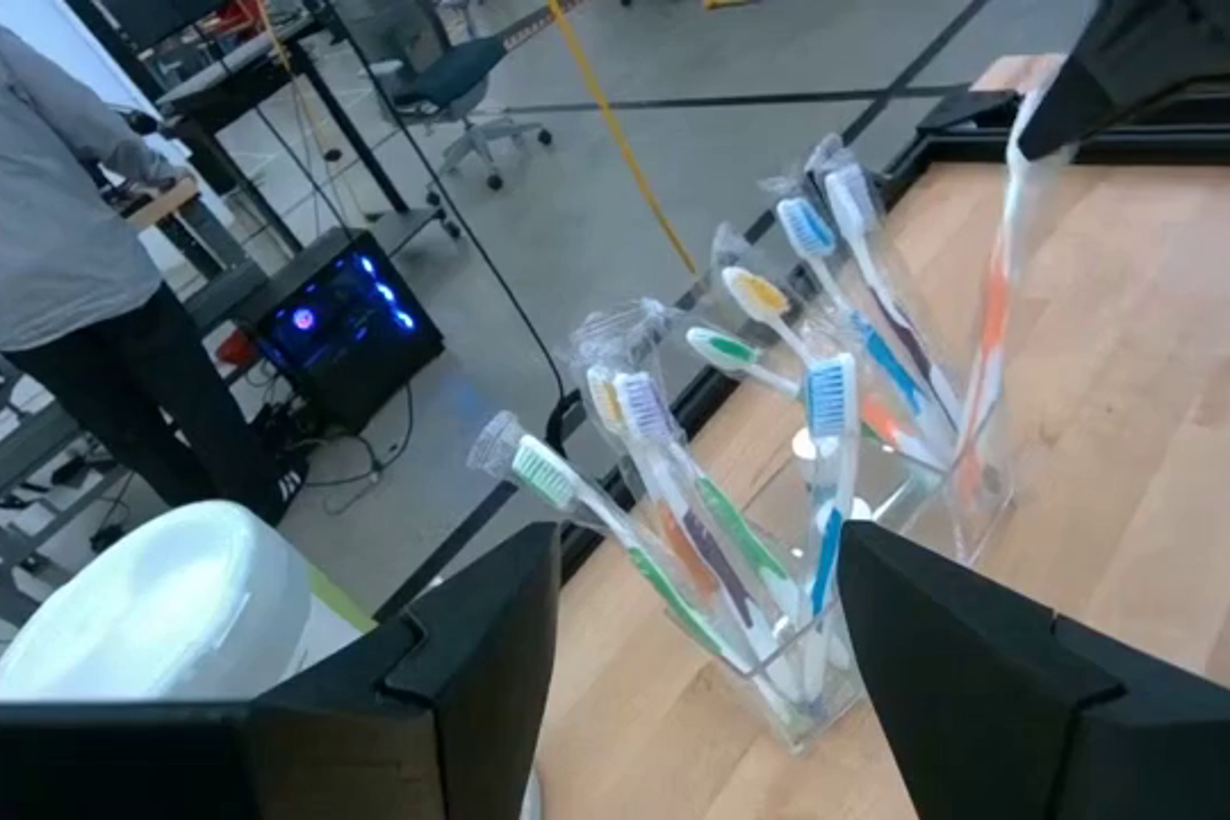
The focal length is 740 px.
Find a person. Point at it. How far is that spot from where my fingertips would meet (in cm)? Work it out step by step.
Where the fingertips would meet: at (696, 546), depth: about 11.0 cm
Person: at (53, 228), depth: about 164.0 cm
Forward = object depth - fingertip depth = 164.0 - 11.0 = 153.0 cm
Right of the fingertips: about -130.2 cm
Down from the fingertips: about -44.4 cm
Total distance = sqrt(forward^2 + right^2 + down^2) = sqrt(153.0^2 + (-130.2)^2 + (-44.4)^2) = 205.7 cm
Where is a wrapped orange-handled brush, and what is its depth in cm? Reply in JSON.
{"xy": [998, 299], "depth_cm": 32.2}
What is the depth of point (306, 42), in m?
2.684
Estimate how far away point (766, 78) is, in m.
3.046
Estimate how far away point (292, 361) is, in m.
2.212
